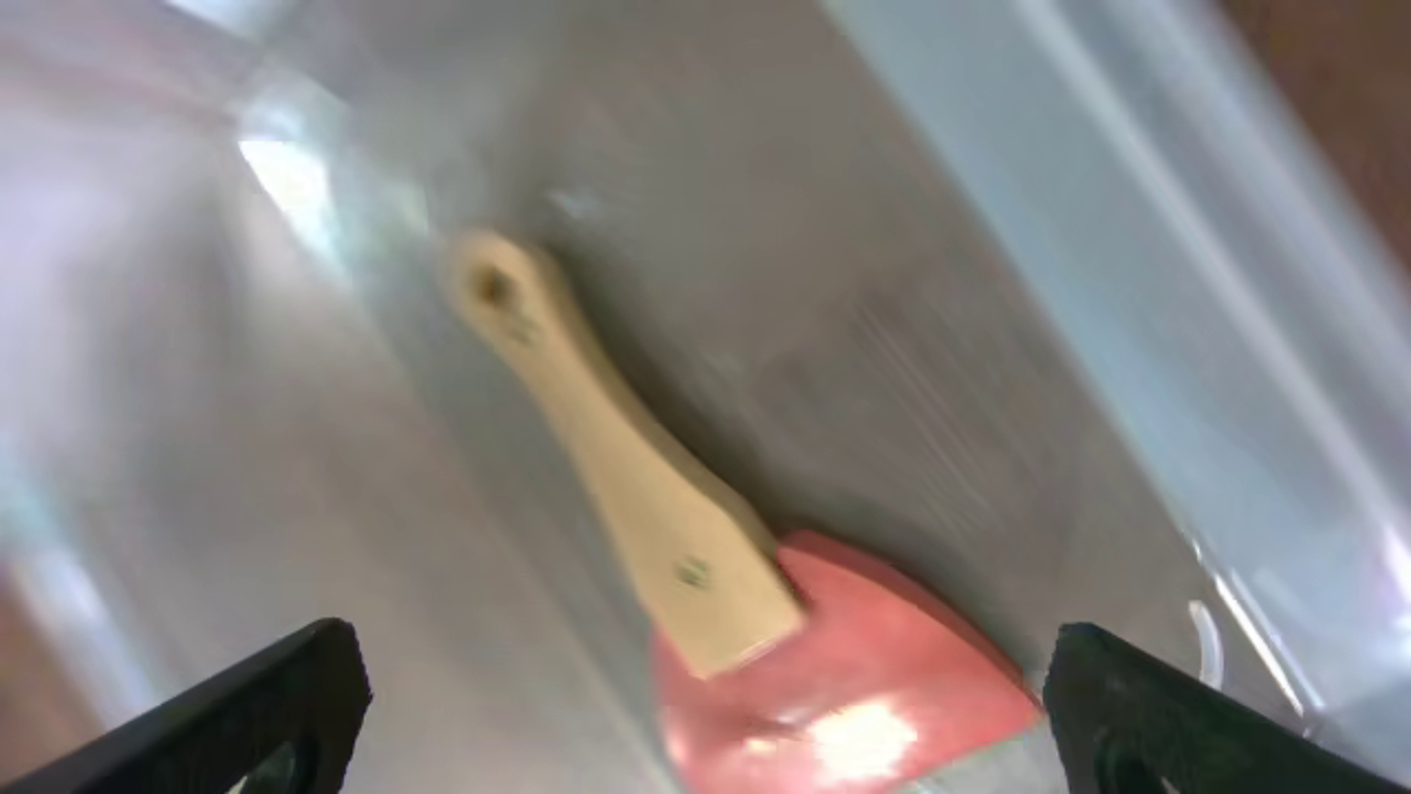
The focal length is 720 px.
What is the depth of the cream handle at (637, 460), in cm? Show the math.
True size ≈ 12.5 cm
Edges: (497, 237), (757, 652)
Size in pixels = √((757 - 497)² + (652 - 237)²) = 490 px
Distance from the camera = focal length × true size / size in pixels = 720 × 12.5 / 490 = 18.4 cm
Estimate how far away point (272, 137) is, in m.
0.23
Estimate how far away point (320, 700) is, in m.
0.08
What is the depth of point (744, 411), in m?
0.19
